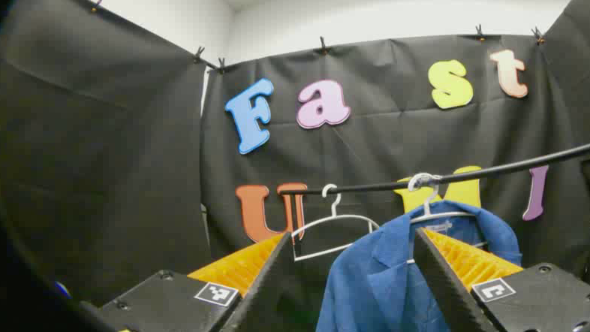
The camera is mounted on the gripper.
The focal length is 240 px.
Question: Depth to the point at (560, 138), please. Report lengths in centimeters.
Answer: 46.2 cm.

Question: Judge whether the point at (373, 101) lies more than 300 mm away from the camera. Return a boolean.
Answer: True

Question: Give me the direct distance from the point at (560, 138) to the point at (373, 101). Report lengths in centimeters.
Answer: 79.5 cm.

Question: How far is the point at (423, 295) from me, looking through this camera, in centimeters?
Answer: 33.8 cm.

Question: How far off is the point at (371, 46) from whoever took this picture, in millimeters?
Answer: 918 mm.

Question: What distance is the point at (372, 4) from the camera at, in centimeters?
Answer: 160.5 cm.

